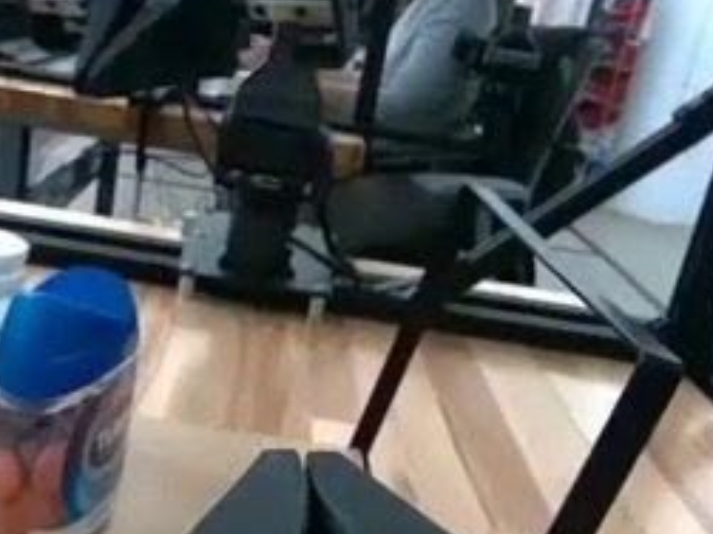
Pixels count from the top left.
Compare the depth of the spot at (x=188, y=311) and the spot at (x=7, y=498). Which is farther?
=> It would be the spot at (x=188, y=311).
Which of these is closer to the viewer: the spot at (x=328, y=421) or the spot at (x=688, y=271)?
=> Pretty sure it's the spot at (x=328, y=421).
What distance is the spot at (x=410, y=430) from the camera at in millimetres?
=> I'd say 564 mm.
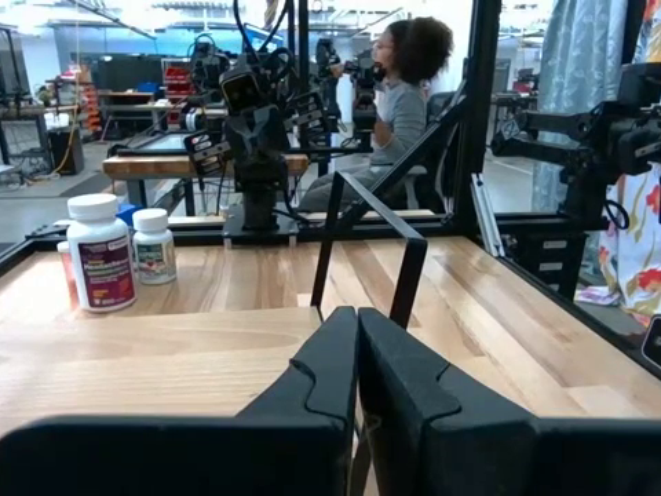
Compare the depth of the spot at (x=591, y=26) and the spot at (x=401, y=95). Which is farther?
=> It would be the spot at (x=591, y=26).
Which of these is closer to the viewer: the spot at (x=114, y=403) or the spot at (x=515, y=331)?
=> Pretty sure it's the spot at (x=114, y=403).
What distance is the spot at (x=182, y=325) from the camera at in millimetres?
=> I'd say 396 mm.
